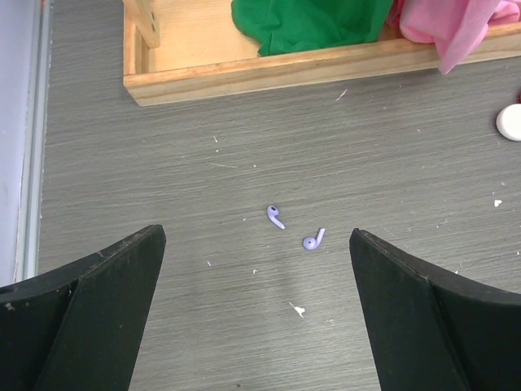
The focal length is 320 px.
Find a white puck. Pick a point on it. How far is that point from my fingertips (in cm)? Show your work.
Where the fingertips would meet: at (256, 233), depth ~ 14.9 cm
White puck: at (509, 118), depth ~ 40.4 cm
Ahead = object depth - fingertip depth = 40.4 - 14.9 = 25.5 cm
Right of the fingertips ~ 32.1 cm
Down from the fingertips ~ -11.7 cm
Distance = sqrt(ahead**2 + right**2 + down**2) = sqrt(25.5**2 + 32.1**2 + (-11.7)**2) = 42.6 cm
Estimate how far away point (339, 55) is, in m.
0.402
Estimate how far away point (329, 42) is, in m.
0.440
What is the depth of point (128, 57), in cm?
41.6
